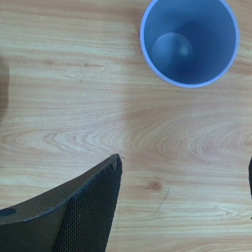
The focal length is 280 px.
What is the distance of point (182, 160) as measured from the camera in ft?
1.077

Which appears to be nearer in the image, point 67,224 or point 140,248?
point 67,224

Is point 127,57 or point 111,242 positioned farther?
point 111,242

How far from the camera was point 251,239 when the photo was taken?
338 mm

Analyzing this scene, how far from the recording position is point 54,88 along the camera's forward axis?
0.323 meters

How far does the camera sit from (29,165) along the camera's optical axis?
13.13 inches

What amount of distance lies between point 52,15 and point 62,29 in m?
0.017

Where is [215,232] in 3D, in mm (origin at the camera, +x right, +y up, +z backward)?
(115, -137, -338)

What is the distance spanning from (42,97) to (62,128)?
3.9cm

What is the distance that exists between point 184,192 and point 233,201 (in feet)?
0.215

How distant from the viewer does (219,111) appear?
1.051 feet

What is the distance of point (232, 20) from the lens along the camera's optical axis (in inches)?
8.12

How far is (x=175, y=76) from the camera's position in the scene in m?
0.312

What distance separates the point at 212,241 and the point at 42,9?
33.5cm

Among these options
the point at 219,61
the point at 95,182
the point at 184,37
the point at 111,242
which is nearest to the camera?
the point at 95,182

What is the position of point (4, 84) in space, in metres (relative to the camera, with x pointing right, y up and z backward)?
(-0.125, 0.043, -0.324)

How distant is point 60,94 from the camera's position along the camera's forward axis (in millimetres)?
323

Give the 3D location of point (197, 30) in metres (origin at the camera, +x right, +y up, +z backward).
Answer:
(0.073, 0.098, -0.276)

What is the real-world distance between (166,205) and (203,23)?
213 millimetres

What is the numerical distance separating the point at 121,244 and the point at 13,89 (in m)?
0.214

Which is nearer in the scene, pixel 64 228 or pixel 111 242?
pixel 64 228

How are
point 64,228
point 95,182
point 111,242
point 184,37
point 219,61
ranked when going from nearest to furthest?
point 64,228
point 95,182
point 219,61
point 184,37
point 111,242

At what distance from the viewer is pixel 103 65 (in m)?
0.319
